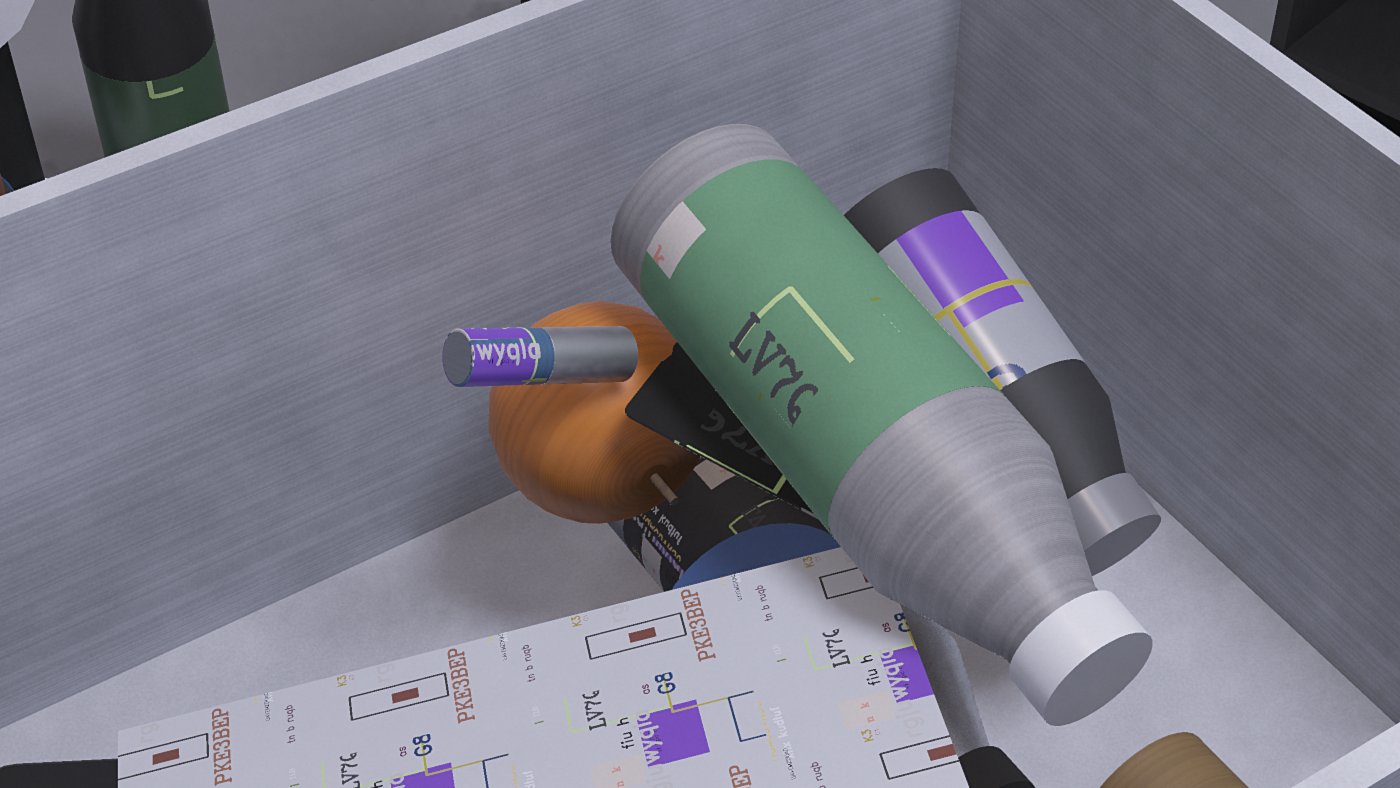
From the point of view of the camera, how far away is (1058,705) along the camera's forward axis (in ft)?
1.680

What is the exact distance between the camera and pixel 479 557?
0.687 metres

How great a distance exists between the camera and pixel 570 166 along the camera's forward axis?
25.01 inches

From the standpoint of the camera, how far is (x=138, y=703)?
0.650m

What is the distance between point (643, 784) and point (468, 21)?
1.438ft

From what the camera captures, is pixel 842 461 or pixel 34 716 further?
pixel 34 716

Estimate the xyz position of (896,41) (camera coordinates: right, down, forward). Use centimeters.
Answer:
(5.8, -10.3, 67.9)

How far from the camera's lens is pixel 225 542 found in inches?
25.55

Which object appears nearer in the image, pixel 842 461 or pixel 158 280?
pixel 842 461

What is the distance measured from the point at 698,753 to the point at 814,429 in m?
0.079

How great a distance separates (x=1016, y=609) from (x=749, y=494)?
0.134m

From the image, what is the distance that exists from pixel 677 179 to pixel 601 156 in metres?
0.066

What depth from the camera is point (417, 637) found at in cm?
66.5

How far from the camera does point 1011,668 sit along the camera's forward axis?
0.516 m

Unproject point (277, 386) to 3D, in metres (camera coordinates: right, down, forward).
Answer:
(-0.114, -0.002, 0.624)

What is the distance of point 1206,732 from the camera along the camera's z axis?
63.8cm

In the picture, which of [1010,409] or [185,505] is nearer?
[1010,409]

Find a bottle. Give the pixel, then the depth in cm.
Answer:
(874, 413), 53.1 cm
